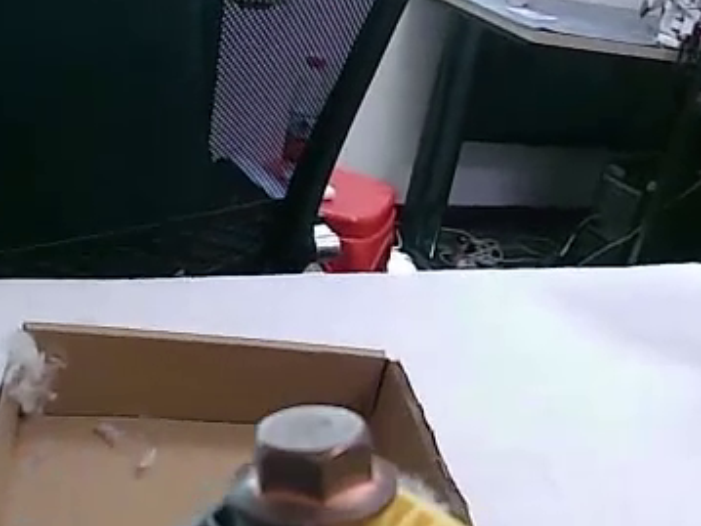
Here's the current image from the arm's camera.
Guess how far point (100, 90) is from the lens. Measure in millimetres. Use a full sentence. In this image, the depth of point (100, 90) is roughly 577mm.
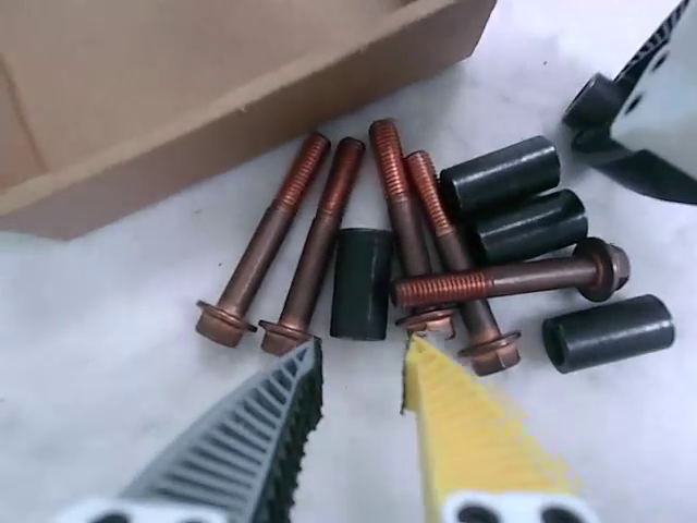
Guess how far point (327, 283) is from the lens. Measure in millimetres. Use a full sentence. In this image, the depth of point (327, 283) is roughly 166mm.
